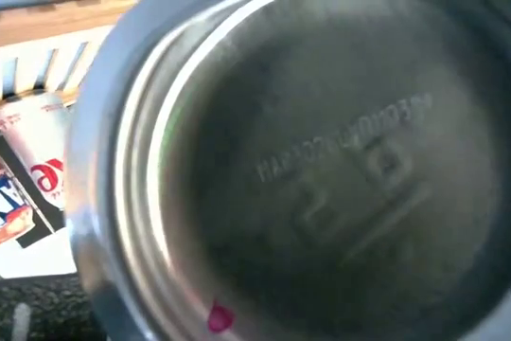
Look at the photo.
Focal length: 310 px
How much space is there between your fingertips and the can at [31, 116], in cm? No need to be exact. 40 cm.
